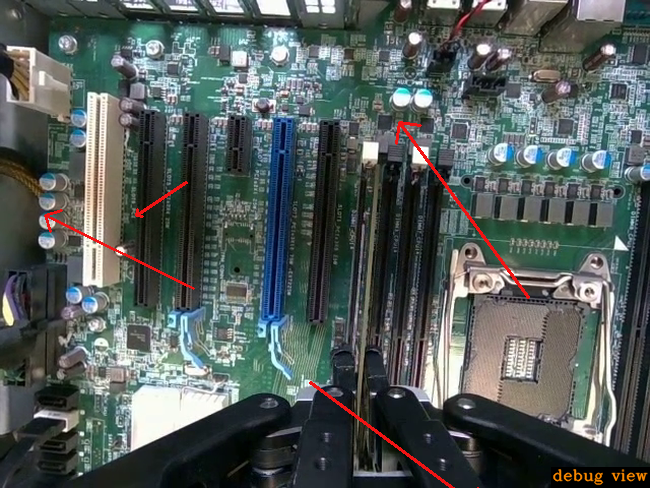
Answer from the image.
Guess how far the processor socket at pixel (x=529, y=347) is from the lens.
182 millimeters
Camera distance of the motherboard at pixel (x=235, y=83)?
183 millimeters
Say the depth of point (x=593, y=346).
182 millimeters
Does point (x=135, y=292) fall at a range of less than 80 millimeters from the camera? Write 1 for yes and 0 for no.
0
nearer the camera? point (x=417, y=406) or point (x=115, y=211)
point (x=417, y=406)
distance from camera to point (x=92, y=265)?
179 millimeters
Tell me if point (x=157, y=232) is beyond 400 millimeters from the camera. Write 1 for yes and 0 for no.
0
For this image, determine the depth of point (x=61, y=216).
188 millimeters
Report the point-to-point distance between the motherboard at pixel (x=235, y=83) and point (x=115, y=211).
82 millimeters
